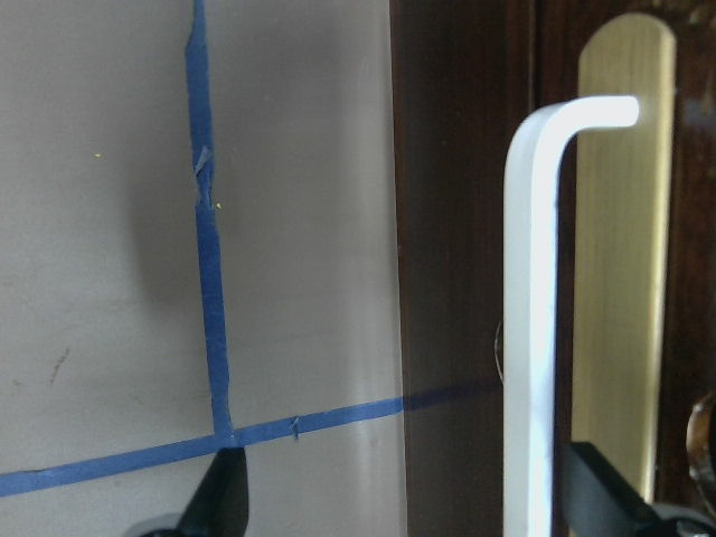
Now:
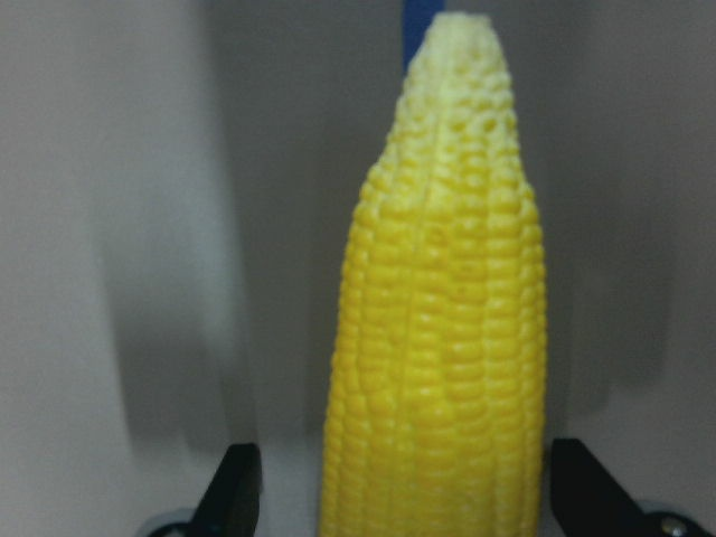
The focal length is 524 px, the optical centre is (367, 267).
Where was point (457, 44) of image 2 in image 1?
out of view
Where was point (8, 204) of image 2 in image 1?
out of view
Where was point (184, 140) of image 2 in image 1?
out of view
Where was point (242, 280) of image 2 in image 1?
out of view
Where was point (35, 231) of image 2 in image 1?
out of view
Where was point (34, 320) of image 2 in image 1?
out of view
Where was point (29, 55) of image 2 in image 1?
out of view
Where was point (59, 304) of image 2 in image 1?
out of view
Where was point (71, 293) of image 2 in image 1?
out of view
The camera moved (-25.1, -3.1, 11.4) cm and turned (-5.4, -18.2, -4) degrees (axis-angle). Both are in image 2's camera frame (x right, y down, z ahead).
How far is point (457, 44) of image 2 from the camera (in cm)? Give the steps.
Match in image 1: out of view, so can't triangulate
Estimated depth: about 10.0 cm
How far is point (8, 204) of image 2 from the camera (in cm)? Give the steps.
Match in image 1: out of view, so can't triangulate
Estimated depth: about 13.4 cm
